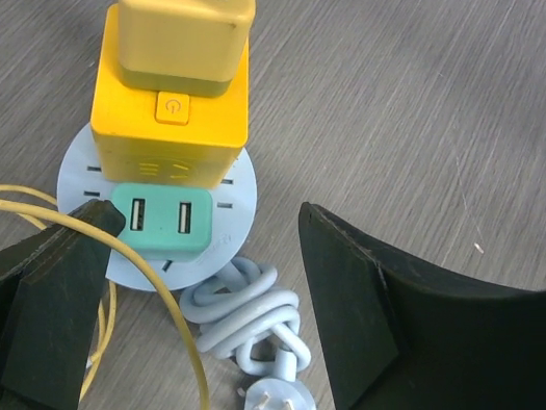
Query: Not the pixel distance, the real one: how far is the yellow cube at (x=156, y=136) from the plug at (x=170, y=218) in m? A rough figure will do. Reply in plain English.
Result: Straight-line distance, the yellow cube at (x=156, y=136) to the plug at (x=170, y=218): 0.03m.
Query: Teleop here, how wide is the plug at (x=170, y=218) so I can set the jaws in m? A rough figure will do. Answer in a sentence.
Result: The plug at (x=170, y=218) is roughly 0.03m across.
Query: From where this photo was taken, how far away is the plug at (x=170, y=218) in m? A rough figure will do. Answer in a sentence.
Result: The plug at (x=170, y=218) lies at roughly 0.15m from the camera.
